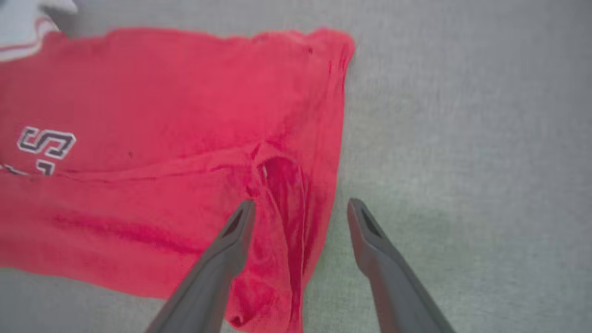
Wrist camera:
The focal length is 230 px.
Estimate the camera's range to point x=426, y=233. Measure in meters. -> 0.154 m
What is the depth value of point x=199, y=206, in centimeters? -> 16.8 cm
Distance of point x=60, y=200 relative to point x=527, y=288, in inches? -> 13.4 in
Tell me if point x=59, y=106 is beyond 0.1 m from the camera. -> Yes
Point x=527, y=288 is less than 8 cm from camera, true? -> No
